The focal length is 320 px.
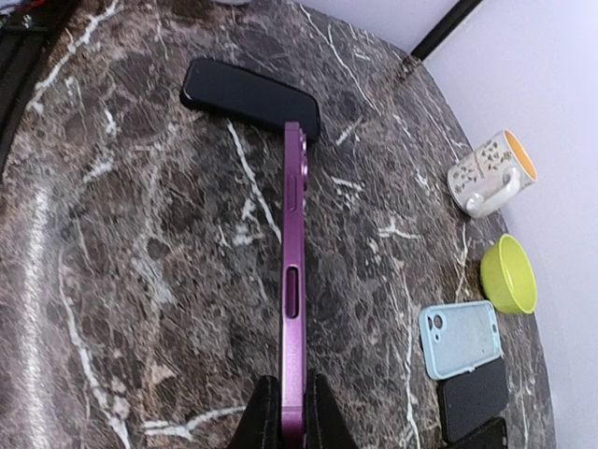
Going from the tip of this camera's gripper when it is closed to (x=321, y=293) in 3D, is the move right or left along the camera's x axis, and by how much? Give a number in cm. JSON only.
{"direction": "right", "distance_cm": 2.6}

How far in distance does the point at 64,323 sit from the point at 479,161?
48.1 centimetres

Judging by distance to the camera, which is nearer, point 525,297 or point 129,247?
point 129,247

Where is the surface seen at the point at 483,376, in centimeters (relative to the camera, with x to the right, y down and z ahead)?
(22.4, 17.5, 29.6)

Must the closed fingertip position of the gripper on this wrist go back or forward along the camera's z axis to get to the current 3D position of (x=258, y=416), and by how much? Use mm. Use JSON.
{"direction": "back", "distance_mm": 25}

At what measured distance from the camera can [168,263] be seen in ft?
0.690

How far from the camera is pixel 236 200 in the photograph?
259 mm

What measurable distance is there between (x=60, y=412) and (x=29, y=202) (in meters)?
0.143

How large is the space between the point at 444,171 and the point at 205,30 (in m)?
0.398

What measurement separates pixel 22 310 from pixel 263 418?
180mm

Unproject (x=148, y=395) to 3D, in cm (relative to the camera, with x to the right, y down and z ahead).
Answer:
(-8.8, 10.5, 16.6)

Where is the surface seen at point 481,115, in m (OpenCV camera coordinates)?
(0.416, -0.238, 0.583)

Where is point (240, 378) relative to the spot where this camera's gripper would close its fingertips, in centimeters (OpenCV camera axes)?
(-3.4, 5.1, 10.5)

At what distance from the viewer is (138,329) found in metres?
0.182

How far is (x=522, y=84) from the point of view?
49.0 centimetres

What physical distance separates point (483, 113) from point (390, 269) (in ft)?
1.661

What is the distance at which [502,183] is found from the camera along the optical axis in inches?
13.99

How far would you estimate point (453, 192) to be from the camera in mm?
422

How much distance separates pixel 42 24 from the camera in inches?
8.94

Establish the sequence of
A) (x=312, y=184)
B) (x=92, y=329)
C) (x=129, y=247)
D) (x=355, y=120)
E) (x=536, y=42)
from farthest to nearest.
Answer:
(x=536, y=42) > (x=355, y=120) > (x=312, y=184) > (x=129, y=247) > (x=92, y=329)

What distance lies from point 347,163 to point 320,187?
5.8 centimetres

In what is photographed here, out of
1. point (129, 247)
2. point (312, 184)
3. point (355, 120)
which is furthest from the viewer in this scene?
point (355, 120)

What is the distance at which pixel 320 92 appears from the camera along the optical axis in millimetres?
386

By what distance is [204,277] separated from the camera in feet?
0.716

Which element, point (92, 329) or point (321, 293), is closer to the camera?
point (92, 329)

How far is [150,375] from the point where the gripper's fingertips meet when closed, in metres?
0.125

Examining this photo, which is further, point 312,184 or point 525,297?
point 525,297
